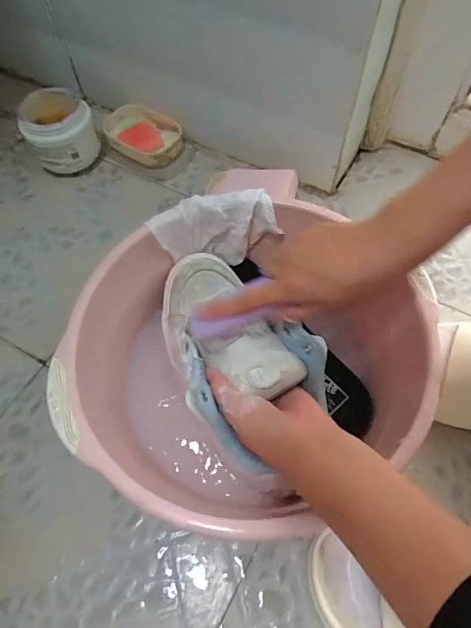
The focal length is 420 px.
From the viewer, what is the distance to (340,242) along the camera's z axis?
0.310 meters

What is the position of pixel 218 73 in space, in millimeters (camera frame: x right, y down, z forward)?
(-21, -299, 521)

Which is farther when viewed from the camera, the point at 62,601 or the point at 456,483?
the point at 456,483

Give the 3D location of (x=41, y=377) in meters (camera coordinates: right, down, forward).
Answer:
(-0.223, 0.072, 0.481)

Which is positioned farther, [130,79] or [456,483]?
[130,79]

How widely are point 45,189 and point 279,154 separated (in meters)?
0.349

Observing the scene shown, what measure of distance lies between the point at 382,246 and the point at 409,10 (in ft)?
1.184

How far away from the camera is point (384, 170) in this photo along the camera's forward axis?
2.077ft

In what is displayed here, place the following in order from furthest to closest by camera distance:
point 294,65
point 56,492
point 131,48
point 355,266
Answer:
point 131,48
point 294,65
point 56,492
point 355,266

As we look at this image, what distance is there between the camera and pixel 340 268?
0.306 metres

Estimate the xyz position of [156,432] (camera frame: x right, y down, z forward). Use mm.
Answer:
(-77, 117, 412)

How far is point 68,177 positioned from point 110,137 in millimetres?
88

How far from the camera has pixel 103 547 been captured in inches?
15.25

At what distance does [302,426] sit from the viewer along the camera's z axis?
0.304m

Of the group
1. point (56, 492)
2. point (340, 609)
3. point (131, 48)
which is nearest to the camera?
point (340, 609)

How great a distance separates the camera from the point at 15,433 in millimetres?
453

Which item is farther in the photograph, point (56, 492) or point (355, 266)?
point (56, 492)

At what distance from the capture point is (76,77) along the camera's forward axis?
26.86 inches

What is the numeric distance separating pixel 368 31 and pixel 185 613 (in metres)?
0.570

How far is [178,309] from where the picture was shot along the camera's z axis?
415 mm

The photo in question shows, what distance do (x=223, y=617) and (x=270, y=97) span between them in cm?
56.3

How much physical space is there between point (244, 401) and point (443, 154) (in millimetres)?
522

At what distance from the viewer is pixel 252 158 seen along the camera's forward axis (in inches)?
25.10
